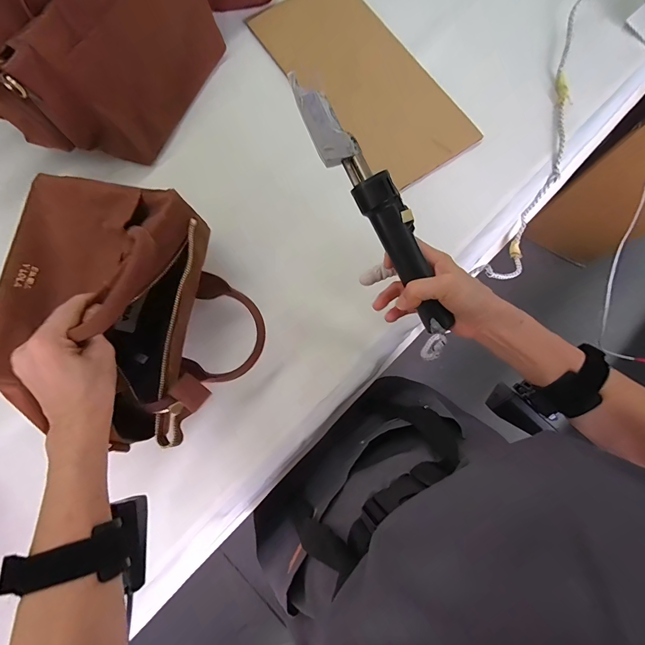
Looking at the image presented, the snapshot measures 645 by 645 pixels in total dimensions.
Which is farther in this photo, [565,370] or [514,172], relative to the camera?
[514,172]

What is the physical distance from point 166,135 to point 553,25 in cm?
64.8

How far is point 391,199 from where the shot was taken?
0.320 m

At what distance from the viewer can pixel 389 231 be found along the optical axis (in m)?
0.330

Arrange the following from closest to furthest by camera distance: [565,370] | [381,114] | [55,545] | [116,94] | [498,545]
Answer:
[498,545] → [55,545] → [565,370] → [116,94] → [381,114]

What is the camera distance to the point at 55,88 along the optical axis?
0.389 meters

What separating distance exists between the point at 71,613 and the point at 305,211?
474mm

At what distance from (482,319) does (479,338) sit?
26mm

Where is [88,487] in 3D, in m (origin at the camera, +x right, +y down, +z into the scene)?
(-0.170, 0.119, 0.251)

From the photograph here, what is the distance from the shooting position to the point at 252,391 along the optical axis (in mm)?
507

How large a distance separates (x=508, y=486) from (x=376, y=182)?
0.841 feet

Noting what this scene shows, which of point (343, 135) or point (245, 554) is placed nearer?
point (343, 135)

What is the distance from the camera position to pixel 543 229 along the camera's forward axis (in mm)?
1378

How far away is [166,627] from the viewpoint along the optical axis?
1.440 feet

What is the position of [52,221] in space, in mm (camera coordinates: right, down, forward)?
(-302, -113, 386)

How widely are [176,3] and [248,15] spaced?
0.516 feet

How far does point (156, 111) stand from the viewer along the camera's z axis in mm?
493

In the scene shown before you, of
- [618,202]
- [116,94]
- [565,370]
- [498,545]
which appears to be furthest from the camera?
[618,202]

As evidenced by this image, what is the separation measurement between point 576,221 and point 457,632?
1.474 m

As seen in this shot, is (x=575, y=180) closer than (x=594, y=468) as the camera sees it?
No

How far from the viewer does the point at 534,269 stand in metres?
1.554

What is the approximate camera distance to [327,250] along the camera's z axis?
51.9 centimetres

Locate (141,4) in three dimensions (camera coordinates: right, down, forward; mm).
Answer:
(-229, -401, 436)
